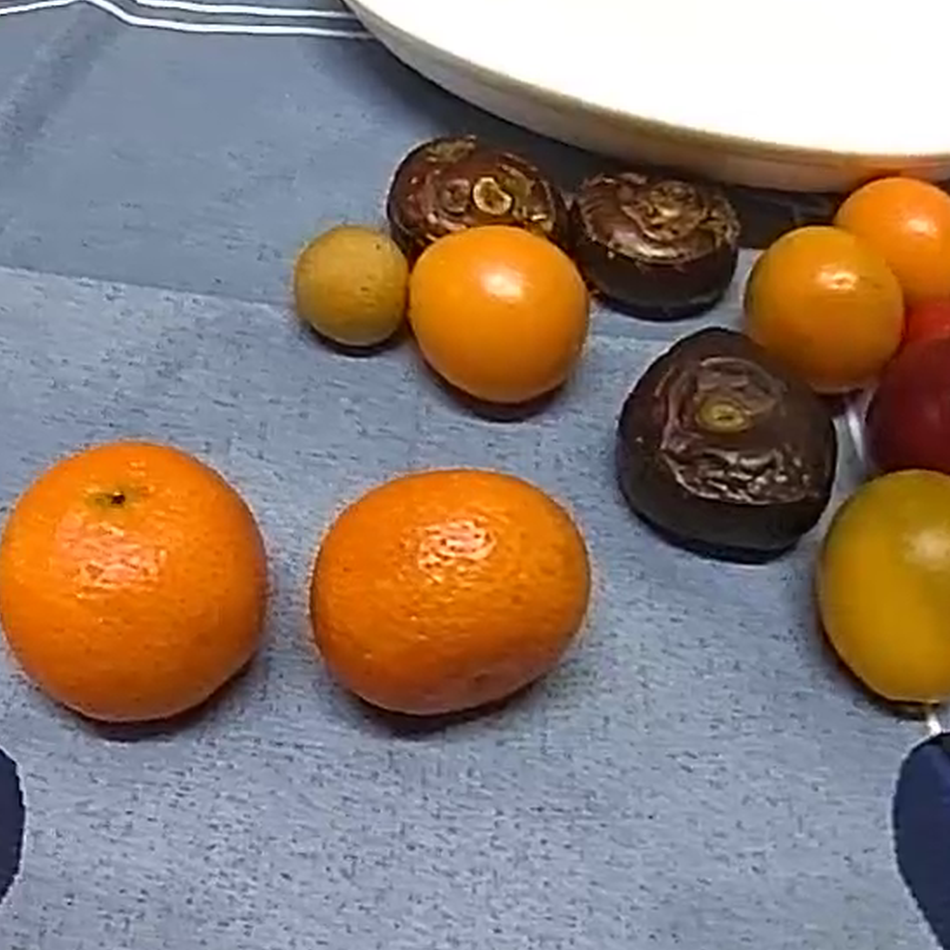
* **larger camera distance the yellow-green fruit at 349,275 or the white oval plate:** the white oval plate
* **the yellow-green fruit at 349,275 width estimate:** 2.4cm
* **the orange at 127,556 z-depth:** 15.3cm
